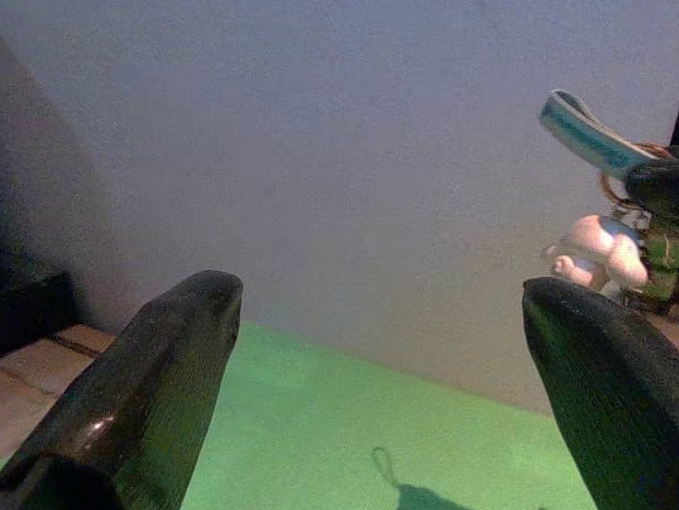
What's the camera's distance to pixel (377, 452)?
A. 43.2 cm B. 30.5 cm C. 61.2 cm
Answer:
A
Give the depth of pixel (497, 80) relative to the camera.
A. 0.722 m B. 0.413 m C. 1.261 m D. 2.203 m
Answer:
B
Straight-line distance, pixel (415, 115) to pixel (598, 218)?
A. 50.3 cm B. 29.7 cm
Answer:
B
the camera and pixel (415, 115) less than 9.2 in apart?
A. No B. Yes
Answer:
A
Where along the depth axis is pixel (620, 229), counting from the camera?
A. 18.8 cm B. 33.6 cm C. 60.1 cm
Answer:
A
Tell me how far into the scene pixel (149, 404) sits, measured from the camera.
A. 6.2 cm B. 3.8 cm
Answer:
A
